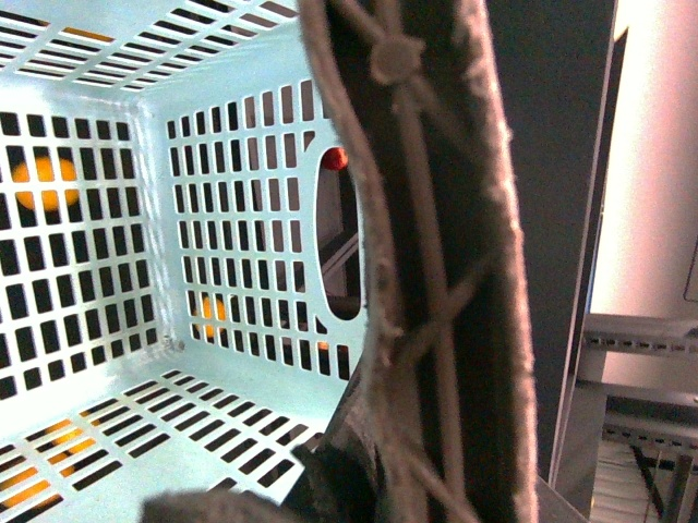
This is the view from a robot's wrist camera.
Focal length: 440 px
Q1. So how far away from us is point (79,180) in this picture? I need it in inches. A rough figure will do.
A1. 11

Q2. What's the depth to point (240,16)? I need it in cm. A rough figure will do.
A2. 22

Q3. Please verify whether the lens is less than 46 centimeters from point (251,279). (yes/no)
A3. Yes.

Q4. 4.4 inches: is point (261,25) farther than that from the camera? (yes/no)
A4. Yes.

